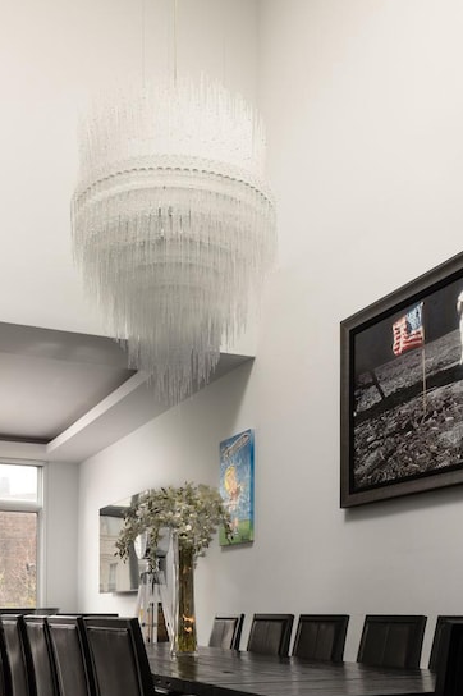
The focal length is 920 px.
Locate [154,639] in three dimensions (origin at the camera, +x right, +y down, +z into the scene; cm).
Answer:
(-44, 165, 511)

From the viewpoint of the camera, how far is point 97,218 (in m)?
4.72

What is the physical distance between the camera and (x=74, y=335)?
6993mm

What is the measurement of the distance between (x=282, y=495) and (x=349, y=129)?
2.61 meters

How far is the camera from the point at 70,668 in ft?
10.8

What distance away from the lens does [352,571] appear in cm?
575

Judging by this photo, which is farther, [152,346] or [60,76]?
[60,76]

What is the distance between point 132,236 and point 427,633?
265cm

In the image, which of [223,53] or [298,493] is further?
[223,53]

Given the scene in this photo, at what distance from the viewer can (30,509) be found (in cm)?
1317

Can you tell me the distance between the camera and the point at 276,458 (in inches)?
272

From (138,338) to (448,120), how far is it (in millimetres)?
2130

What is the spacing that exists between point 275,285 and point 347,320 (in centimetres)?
128

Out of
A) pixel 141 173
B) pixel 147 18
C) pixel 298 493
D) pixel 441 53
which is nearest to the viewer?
pixel 141 173

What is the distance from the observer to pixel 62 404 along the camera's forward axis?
11081mm

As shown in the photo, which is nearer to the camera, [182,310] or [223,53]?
[182,310]

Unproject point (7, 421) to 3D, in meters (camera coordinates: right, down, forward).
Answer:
(-2.97, 0.98, 12.14)

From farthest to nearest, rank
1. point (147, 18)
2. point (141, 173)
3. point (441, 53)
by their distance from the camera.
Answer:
point (147, 18) > point (441, 53) > point (141, 173)

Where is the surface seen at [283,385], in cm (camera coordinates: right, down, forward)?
(39, 29, 692)

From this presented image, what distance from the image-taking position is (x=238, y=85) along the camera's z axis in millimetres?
8027

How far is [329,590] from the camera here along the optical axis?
5.99 meters

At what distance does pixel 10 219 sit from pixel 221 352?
1866 mm

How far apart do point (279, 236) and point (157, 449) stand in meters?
3.29
